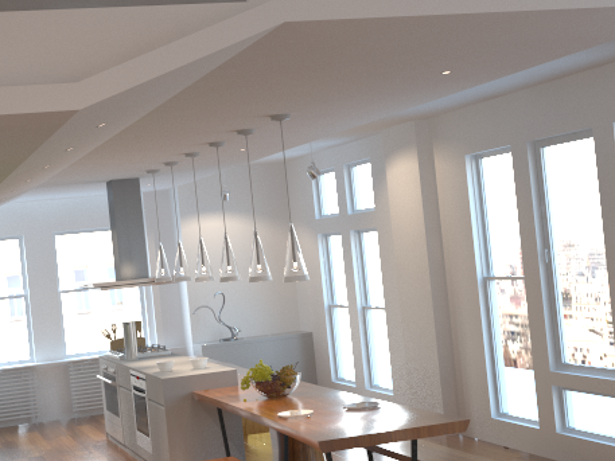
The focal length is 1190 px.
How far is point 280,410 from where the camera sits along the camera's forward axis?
300 inches

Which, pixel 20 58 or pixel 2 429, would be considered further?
pixel 2 429

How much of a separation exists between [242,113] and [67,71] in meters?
2.83

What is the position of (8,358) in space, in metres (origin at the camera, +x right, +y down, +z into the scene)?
(-3.42, 1.47, 13.48)

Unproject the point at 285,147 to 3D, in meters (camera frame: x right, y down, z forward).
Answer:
(-0.17, -0.66, 9.48)

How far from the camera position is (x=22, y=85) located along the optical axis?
3.93m

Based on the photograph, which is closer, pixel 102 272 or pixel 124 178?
pixel 124 178

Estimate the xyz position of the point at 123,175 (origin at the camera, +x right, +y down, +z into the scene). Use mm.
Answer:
(-1675, -501, 10750)

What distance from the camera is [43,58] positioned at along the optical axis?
13.0ft

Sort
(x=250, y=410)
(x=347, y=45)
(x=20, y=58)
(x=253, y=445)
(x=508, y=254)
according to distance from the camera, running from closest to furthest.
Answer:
(x=20, y=58) < (x=347, y=45) < (x=250, y=410) < (x=508, y=254) < (x=253, y=445)

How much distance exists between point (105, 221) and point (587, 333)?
22.7ft

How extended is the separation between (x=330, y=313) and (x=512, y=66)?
24.3 feet

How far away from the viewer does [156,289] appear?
13.9 m

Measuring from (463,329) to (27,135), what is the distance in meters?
6.20

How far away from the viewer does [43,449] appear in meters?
11.4

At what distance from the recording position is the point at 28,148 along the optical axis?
4.93 metres

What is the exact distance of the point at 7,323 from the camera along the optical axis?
44.3 feet

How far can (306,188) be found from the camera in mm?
13359

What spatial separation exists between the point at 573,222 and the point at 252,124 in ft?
8.22

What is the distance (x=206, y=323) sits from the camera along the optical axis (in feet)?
44.7

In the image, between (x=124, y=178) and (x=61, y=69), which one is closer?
(x=61, y=69)

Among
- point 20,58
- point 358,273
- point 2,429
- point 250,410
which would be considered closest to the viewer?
point 20,58

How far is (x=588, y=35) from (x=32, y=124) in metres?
2.46
